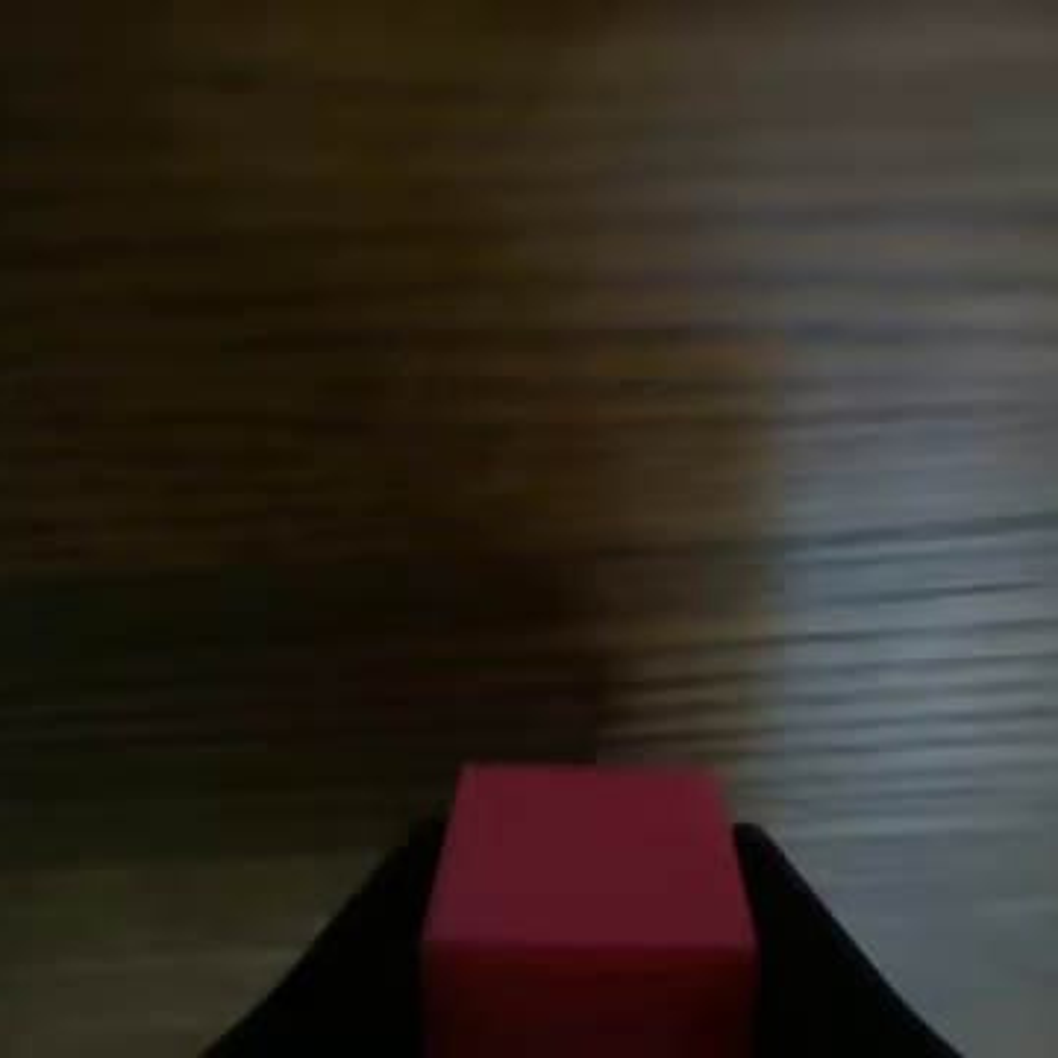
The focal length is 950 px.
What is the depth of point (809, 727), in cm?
12.2
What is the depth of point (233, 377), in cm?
10.8
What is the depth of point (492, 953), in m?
0.07
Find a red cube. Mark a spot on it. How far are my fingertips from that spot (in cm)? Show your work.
Where the fingertips would meet: at (580, 882), depth ≈ 9.7 cm
Red cube: at (586, 944), depth ≈ 7.2 cm
Ahead = object depth − fingertip depth = 7.2 − 9.7 = -2.5 cm
Right of the fingertips ≈ 0.0 cm
Down from the fingertips ≈ -0.4 cm
Straight-line distance = √(ahead² + right² + down²) = √((-2.5)² + 0.0² + (-0.4)²) = 2.5 cm
